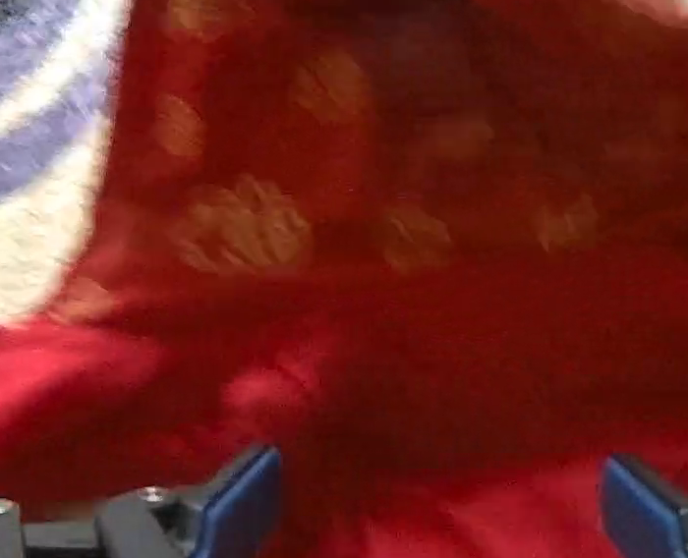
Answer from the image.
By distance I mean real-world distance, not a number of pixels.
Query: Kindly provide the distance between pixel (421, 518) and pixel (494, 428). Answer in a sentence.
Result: That's roughly 29 mm.
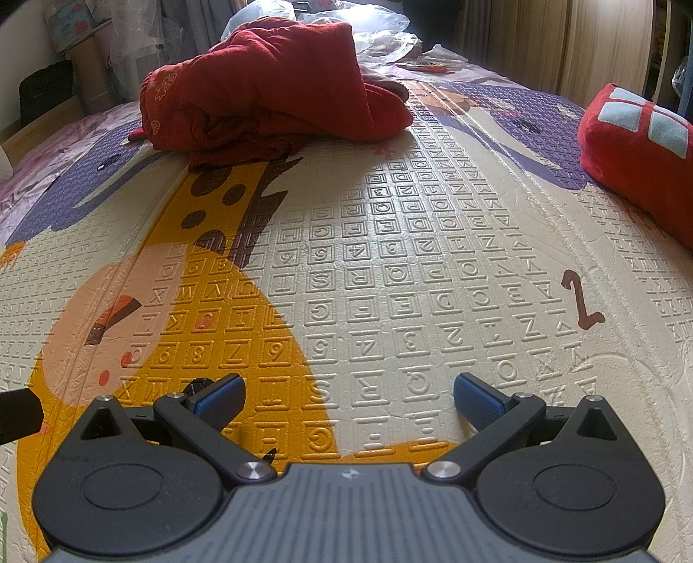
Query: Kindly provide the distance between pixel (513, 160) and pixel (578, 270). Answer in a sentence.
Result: That's roughly 185 mm.
